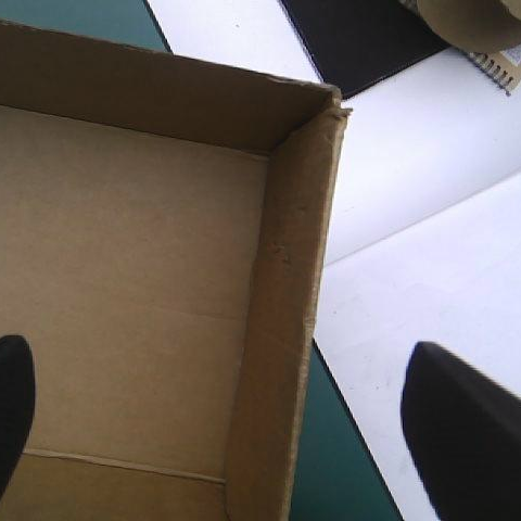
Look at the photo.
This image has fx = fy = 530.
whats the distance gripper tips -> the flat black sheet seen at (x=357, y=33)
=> 16.0 in
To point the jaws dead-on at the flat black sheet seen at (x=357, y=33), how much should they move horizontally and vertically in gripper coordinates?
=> right by 4.7 in / up by 2.8 in
